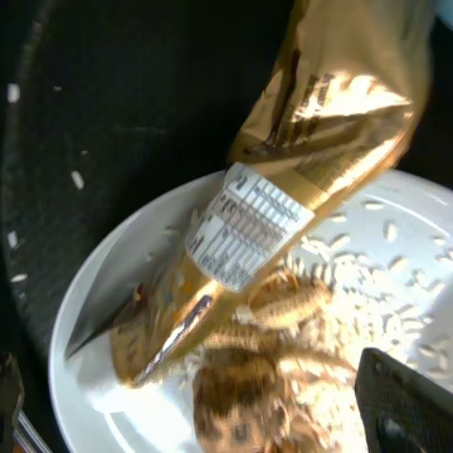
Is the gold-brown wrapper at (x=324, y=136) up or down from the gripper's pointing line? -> up
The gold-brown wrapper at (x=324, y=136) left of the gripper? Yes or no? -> no
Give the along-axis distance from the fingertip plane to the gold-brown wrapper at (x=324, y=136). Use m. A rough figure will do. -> 0.03
